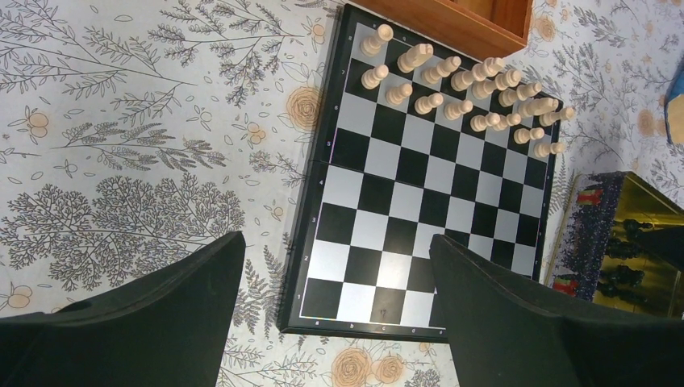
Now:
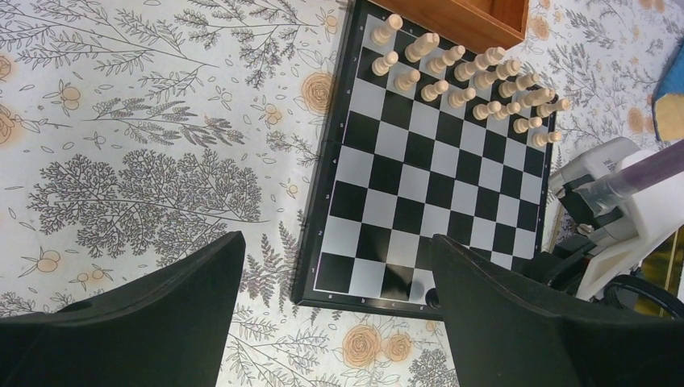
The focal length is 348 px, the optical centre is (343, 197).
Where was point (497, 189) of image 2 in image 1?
[495, 204]
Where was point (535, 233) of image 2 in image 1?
[535, 248]
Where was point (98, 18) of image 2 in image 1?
[65, 38]
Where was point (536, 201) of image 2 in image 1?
[537, 214]
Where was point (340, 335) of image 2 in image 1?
[329, 360]
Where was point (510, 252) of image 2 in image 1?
[508, 267]
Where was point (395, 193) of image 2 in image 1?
[386, 213]
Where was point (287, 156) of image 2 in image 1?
[272, 176]
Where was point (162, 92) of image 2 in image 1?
[137, 114]
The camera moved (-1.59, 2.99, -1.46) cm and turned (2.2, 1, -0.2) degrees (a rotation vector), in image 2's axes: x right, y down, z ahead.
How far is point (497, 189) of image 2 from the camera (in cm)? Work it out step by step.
Match in image 1: (495, 204)
Lens distortion: small
Without the rotation = (495, 204) rotated by (-2.2, -1, 0.2) degrees = (488, 218)
Disparity in y = 218 - 189 = 29 px
Pixels from centre = 218 - 197 = 21 px
Depth = (focal length · move down - pixels from centre · move ahead) / disparity = (348 · 2.99 - 21 · (-1.46)) / 29 = (1040.52 - (-30.66)) / 29 = 1071.18 / 29 = 36.9 cm
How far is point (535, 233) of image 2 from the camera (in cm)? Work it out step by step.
Match in image 1: (535, 248)
Lens distortion: small
Without the rotation = (535, 248) rotated by (-2.2, -1, 0.2) degrees = (528, 262)
Disparity in y = 262 - 233 = 29 px
Pixels from centre = 262 - 197 = 65 px
Depth = (focal length · move down - pixels from centre · move ahead) / disparity = (348 · 2.99 - 65 · (-1.46)) / 29 = (1040.52 - (-94.9)) / 29 = 1135.42 / 29 = 39.2 cm
